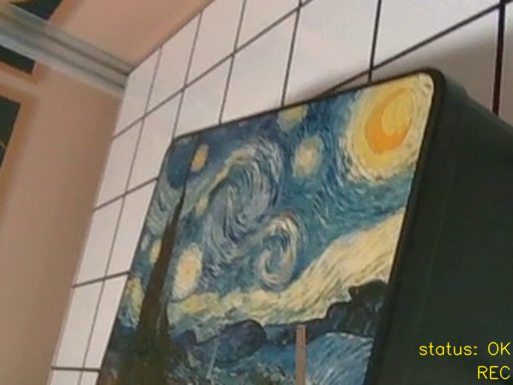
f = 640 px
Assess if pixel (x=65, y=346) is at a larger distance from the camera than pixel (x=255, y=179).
Yep.
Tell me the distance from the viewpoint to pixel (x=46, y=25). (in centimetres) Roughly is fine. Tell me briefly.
Roughly 89 cm from the viewpoint.
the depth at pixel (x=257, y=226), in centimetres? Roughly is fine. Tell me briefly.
It's roughly 30 cm from the lens.
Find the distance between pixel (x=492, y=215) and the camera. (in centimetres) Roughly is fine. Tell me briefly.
Estimated at 24 cm.
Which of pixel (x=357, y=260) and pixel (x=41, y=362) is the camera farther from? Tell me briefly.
Pixel (x=41, y=362), it's more distant.
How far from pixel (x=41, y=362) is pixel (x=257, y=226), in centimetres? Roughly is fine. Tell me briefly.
Roughly 61 cm.
